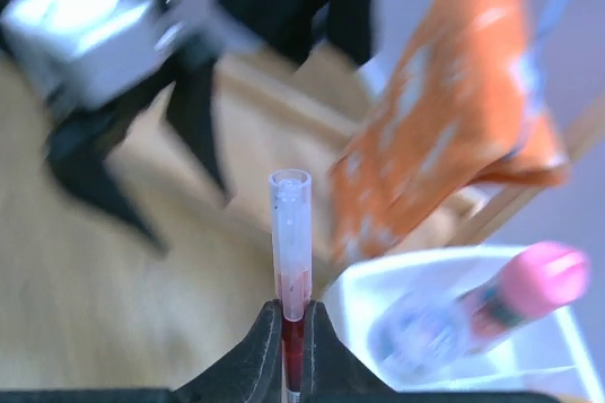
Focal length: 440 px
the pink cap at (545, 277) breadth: 0.057 m
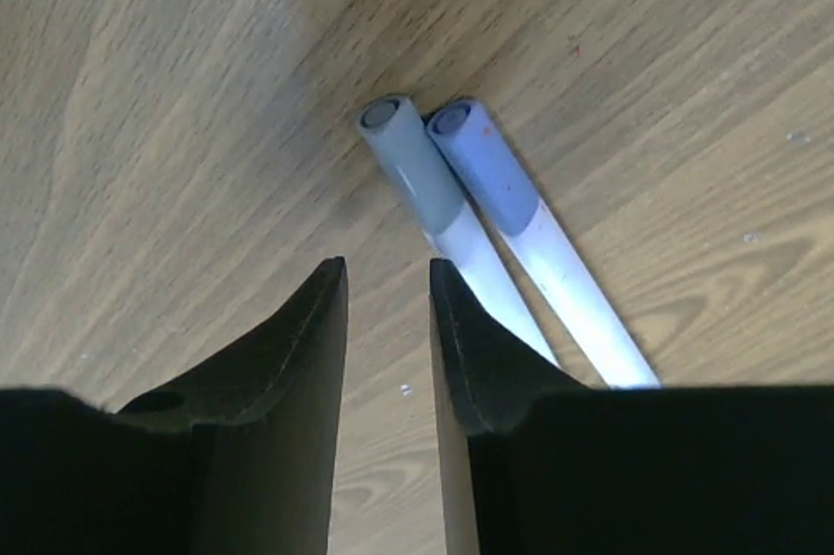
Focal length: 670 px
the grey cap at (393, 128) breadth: 0.011 m
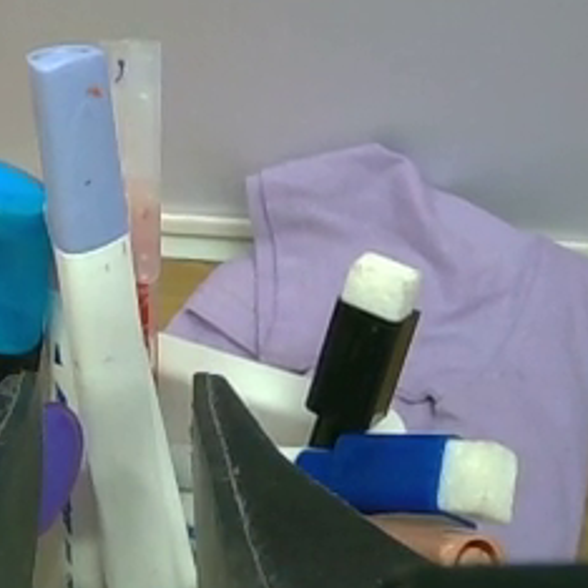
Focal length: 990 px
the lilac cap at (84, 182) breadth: 0.011 m
